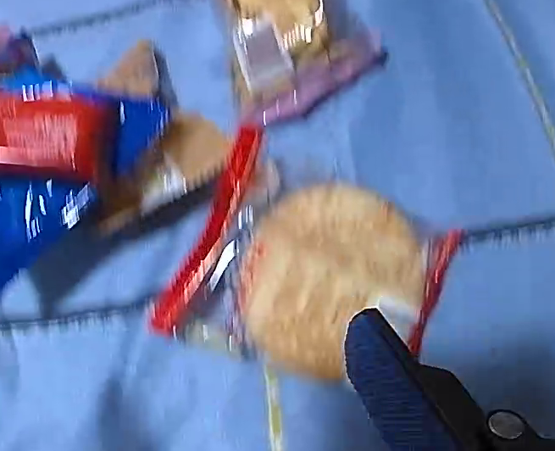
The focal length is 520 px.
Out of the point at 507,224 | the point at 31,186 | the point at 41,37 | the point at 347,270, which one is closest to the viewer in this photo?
the point at 31,186

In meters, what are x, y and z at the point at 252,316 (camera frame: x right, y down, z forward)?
(-0.008, 0.030, 0.173)

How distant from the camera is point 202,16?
25.4 cm

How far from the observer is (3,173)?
159 mm

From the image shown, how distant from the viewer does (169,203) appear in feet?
0.711

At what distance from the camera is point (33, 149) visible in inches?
6.11

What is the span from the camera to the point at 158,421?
0.612ft

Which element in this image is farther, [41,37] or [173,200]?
[41,37]

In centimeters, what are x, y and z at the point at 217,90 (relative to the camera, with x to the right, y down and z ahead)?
(-2.7, -6.3, 23.8)

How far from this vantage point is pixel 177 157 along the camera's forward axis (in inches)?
7.53

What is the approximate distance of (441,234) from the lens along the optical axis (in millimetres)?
214

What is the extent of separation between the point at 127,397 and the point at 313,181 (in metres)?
0.115

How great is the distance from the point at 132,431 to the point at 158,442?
0.035 feet

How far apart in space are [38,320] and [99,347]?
0.097ft

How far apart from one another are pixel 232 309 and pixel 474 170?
12.3cm

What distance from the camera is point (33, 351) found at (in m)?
0.194

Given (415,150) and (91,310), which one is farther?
(415,150)

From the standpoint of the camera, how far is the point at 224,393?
191mm

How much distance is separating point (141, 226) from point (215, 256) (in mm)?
45

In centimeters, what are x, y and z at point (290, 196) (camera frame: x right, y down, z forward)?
(0.5, -1.0, 18.9)

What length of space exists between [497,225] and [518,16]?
12.6cm

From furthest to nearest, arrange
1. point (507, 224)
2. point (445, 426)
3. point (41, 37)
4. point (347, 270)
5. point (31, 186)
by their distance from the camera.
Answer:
1. point (41, 37)
2. point (507, 224)
3. point (347, 270)
4. point (31, 186)
5. point (445, 426)

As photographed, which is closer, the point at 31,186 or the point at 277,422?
the point at 31,186
